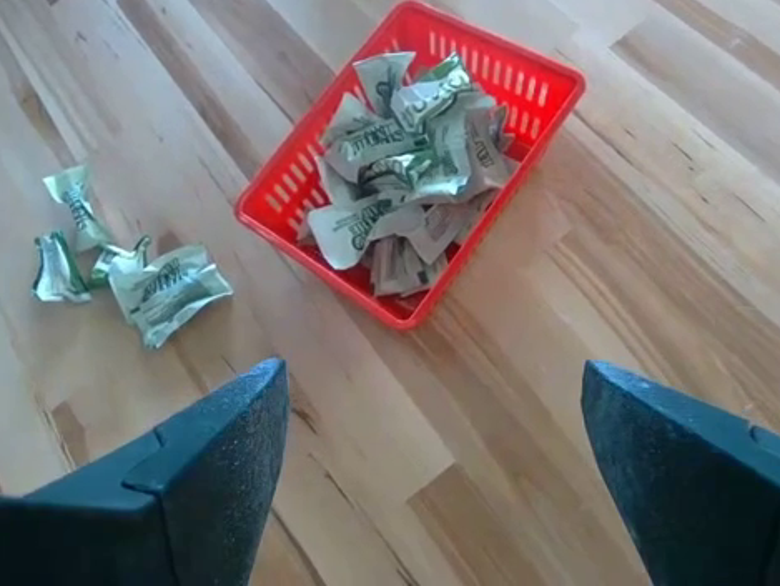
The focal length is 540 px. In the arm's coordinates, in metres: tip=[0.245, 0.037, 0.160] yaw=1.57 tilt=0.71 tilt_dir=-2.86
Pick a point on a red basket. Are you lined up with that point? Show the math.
Red basket: at (533, 84)
Going straight down, the gripper lands at: (498, 432)
Offset right in the image ≈ 0.031 m
Offset up in the image ≈ 0.172 m
Image right, in the arm's axes = (cos(yaw), sin(yaw)) = (cos(1.57), sin(1.57)) = (0.001, 1.000)
Image up, in the arm's axes = (-sin(yaw), cos(yaw)) = (-1.000, 0.001)
Move = offset right × image right + offset up × image up = 0.031 × (0.001, 1.000) + 0.172 × (-1.000, 0.001) = (-0.172, 0.031) m
Target = tip + move = (0.245, 0.037) + (-0.172, 0.031) = (0.073, 0.068) m
Distance to move = √((-0.172)² + 0.031²) = 0.175 m
Lined up (within 0.02 m)? 0.175 ≥ 0.02, so no
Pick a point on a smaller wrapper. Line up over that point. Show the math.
Smaller wrapper: at (59, 285)
Going straight down, the gripper lands at: (498, 432)
Offset right in the image ≈ -0.263 m
Offset up in the image ≈ 0.090 m
Image right, in the arm's axes = (cos(yaw), sin(yaw)) = (cos(1.57), sin(1.57)) = (0.001, 1.000)
Image up, in the arm's axes = (-sin(yaw), cos(yaw)) = (-1.000, 0.001)
Move = offset right × image right + offset up × image up = -0.263 × (0.001, 1.000) + 0.090 × (-1.000, 0.001) = (-0.090, -0.263) m
Target = tip + move = (0.245, 0.037) + (-0.090, -0.263) = (0.155, -0.226) m
Distance to move = √((-0.090)² + (-0.263)²) = 0.278 m
Lined up before moving (within 0.02 m)? 0.278 ≥ 0.02, so no
